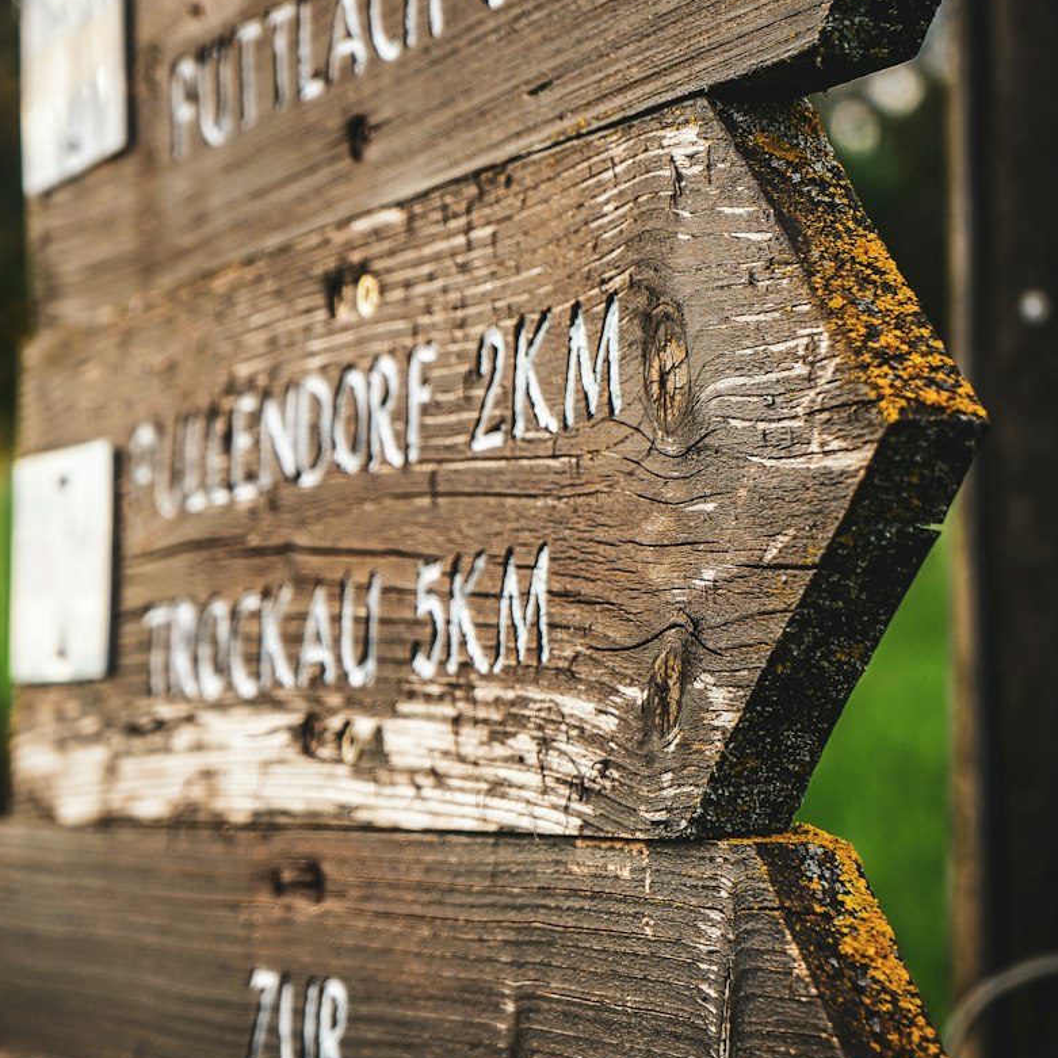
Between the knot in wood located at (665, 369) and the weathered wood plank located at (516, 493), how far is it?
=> 7.0 cm
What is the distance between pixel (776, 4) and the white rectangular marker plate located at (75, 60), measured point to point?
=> 40.8 cm
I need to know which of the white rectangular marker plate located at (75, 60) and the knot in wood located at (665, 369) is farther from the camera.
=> the white rectangular marker plate
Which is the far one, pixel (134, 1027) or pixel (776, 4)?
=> pixel (134, 1027)
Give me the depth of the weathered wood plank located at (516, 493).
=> 70.8 cm
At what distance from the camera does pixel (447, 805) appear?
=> 72.9 cm
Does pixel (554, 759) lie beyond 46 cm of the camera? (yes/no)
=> yes
